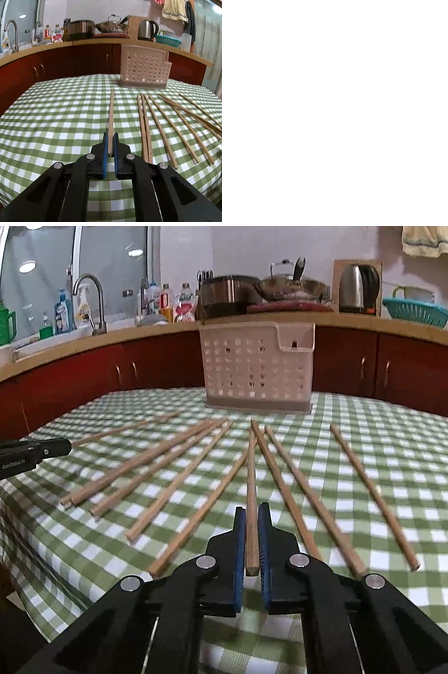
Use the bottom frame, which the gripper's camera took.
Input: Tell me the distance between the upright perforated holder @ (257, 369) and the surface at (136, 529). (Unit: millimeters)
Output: I'd say 288 millimeters.
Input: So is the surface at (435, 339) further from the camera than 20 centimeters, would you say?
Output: Yes
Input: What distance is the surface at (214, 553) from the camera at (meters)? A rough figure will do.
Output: Estimated at 0.08 meters.
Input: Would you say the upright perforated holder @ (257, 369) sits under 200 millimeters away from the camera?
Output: No
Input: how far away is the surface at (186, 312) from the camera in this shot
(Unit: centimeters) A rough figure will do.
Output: 116 centimeters.
